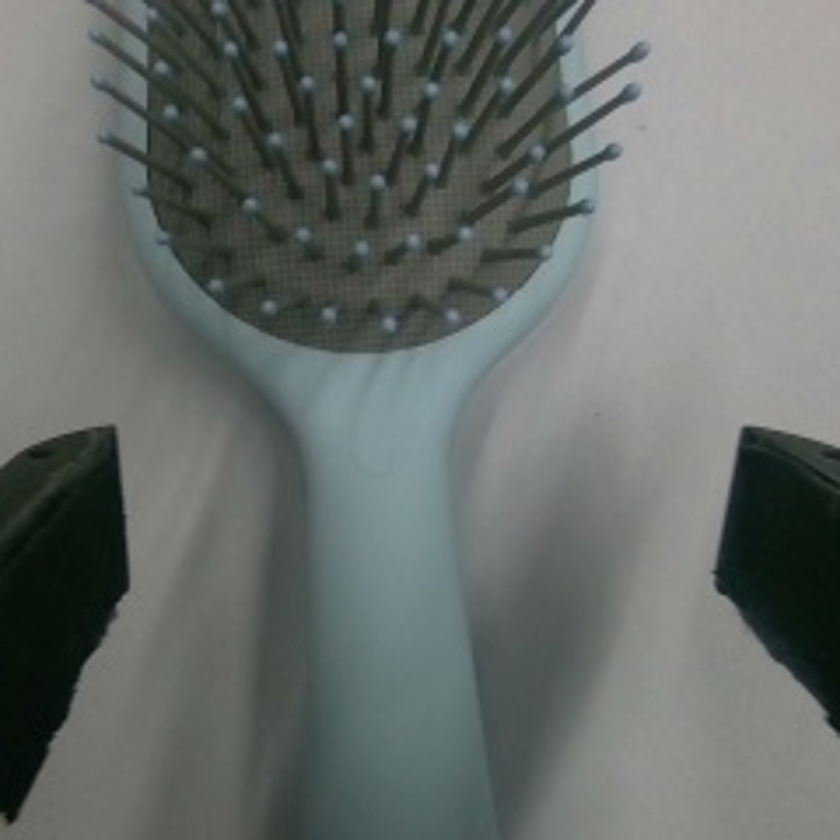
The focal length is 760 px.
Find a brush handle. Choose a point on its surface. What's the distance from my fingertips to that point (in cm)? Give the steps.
Where the fingertips would meet: pixel (421, 470), depth: about 11.4 cm
Brush handle: pixel (400, 778), depth: about 9.7 cm
Forward = object depth - fingertip depth = 9.7 - 11.4 = -1.7 cm
Right of the fingertips: about -0.4 cm
Down from the fingertips: about 3.9 cm
Total distance = sqrt(forward^2 + right^2 + down^2) = sqrt((-1.7)^2 + (-0.4)^2 + 3.9^2) = 4.3 cm
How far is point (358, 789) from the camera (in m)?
0.098
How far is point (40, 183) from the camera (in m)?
0.131
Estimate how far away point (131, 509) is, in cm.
12.4
